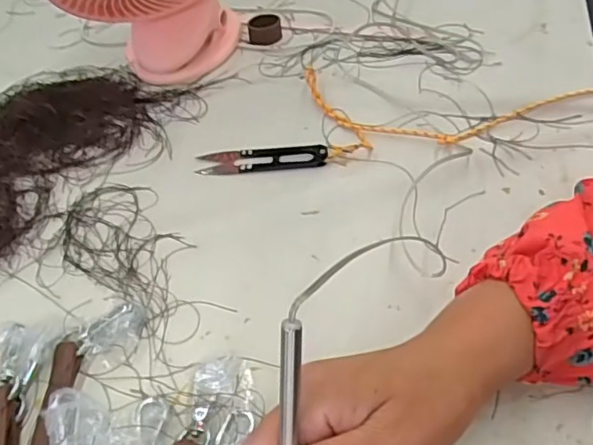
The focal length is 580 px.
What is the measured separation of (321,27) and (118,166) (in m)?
0.232

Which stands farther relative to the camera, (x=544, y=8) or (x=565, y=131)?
(x=544, y=8)

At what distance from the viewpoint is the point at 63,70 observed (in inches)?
21.19

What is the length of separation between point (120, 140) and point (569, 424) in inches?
14.69

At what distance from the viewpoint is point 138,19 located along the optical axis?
1.613 ft

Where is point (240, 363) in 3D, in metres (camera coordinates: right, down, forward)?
(-0.034, 0.087, 0.359)

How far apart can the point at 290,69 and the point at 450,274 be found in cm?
23.4

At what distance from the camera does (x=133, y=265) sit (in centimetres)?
40.1

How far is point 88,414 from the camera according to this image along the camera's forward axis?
335 mm

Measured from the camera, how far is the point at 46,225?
0.431 meters

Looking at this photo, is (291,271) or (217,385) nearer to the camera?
(217,385)

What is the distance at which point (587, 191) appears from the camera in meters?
0.339

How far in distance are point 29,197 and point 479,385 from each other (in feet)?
1.164

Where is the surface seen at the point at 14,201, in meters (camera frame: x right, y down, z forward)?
(-0.220, -0.016, 0.448)

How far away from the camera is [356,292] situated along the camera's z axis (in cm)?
37.4

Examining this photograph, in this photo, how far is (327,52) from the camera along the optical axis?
52.3 cm

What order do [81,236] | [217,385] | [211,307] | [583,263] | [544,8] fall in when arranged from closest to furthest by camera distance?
1. [583,263]
2. [217,385]
3. [211,307]
4. [81,236]
5. [544,8]

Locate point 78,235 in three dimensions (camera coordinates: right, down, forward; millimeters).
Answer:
(-160, 10, 424)

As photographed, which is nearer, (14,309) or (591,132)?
(14,309)

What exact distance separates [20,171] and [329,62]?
0.902 ft

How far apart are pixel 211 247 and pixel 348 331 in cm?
11.4

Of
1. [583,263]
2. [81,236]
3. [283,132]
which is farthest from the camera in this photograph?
[283,132]

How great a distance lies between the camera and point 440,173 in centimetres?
43.0
